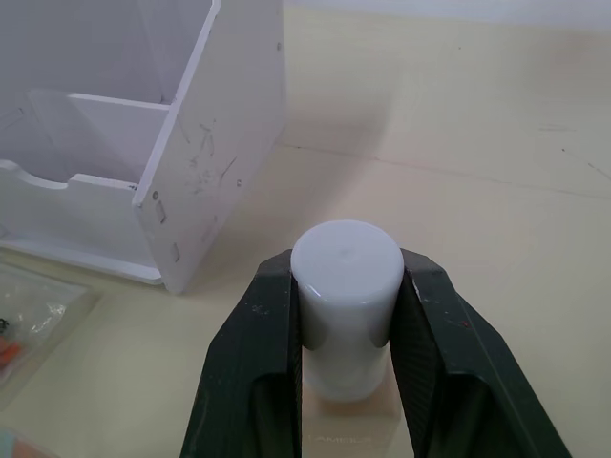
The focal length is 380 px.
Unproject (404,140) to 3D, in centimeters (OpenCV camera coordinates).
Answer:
(8.3, -7.1, 31.5)

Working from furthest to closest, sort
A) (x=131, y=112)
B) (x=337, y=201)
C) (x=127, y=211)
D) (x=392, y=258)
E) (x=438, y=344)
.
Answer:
(x=337, y=201)
(x=131, y=112)
(x=127, y=211)
(x=392, y=258)
(x=438, y=344)

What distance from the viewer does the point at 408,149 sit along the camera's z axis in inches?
12.03

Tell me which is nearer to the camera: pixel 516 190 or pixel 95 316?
pixel 95 316

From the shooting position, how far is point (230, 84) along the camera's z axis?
0.206 metres

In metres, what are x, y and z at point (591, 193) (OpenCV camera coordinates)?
(0.205, -0.023, 0.266)

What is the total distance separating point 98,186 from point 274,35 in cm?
16.2

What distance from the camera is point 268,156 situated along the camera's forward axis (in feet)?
0.965

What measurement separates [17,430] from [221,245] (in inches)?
4.90

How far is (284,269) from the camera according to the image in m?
0.081

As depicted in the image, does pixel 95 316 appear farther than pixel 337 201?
No

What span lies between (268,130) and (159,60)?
107 millimetres

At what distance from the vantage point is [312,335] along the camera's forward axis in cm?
8.4

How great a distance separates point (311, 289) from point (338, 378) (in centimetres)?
3.2

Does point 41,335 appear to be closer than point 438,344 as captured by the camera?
No

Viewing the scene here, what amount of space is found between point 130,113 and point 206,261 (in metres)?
0.091

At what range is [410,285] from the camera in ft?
0.247

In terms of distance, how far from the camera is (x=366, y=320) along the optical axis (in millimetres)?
77

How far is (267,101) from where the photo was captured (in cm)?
27.2

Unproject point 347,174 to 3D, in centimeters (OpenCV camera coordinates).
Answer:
(3.1, -3.9, 28.2)

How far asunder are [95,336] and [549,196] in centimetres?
29.8

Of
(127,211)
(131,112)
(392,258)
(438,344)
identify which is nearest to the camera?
(438,344)

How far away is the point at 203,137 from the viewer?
0.623 ft
